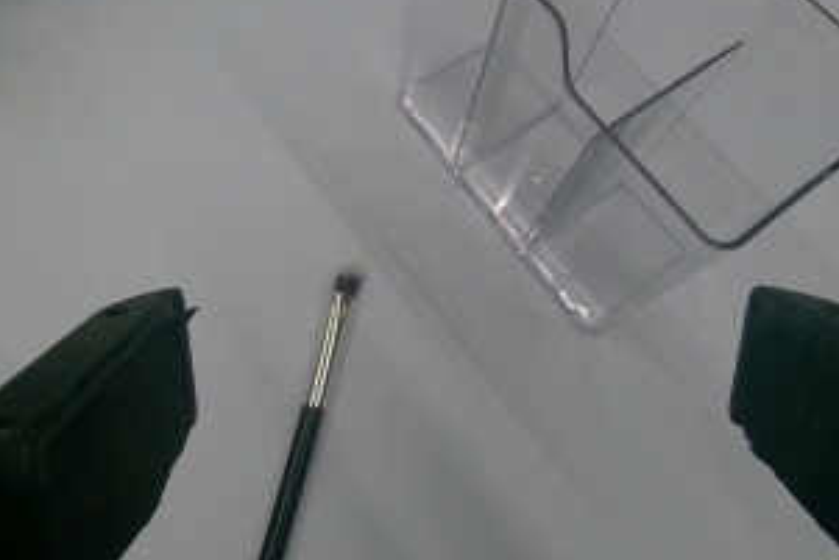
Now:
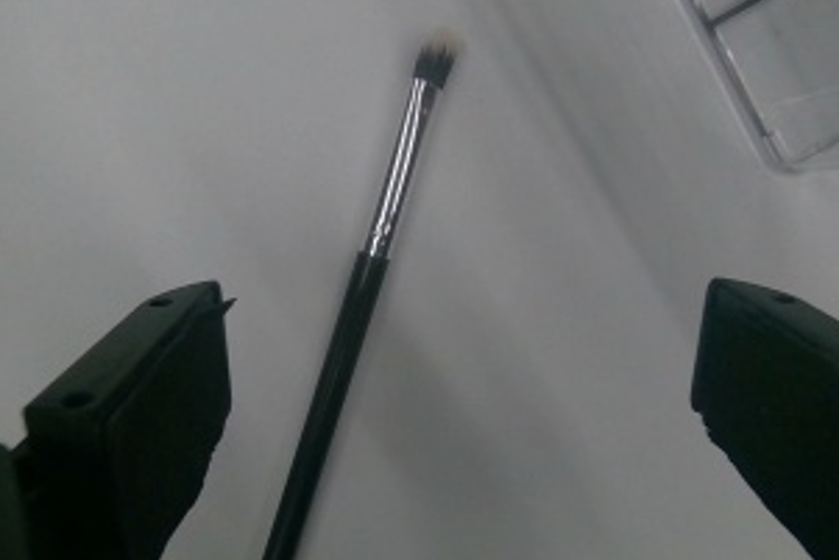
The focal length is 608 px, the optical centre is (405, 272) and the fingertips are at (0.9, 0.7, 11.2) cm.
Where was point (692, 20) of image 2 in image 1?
[510, 249]
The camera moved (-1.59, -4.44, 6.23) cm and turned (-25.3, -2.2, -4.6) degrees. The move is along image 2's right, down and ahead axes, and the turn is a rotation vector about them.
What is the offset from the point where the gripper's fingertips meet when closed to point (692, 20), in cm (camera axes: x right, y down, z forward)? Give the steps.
Same point in image 1: (510, 249)
Lens distortion: small
Corrected for the turn = (510, 249) rotated by (25.3, 2.2, 4.6) degrees = (563, -34)
Disparity in x = 563 - 692 = -129 px
Pixels from centre = 563 - 405 = 158 px
Depth = (focal length * move right - pixels from centre * move ahead) / disparity = (608 * (-1.59) - 158 * 6.23) / (-129) = (-966.72 - 984.34) / (-129) = -1951.06 / (-129) = 15.1 cm
Right of the camera = (x - centre x) * depth / focal length = (692 - 405) * 15.1 / 608 = 7.1 cm
Down from the camera = (y - centre y) * depth / focal length = (20 - 272) * 15.1 / 608 = -6.3 cm
From the fingertips = (right, down, depth) - fingertips = (7.1, -6.3, 15.1) - (0.9, 0.7, 11.2) = (6.2, -7.0, 3.9) cm
Would closing now pinch that exact spot? no
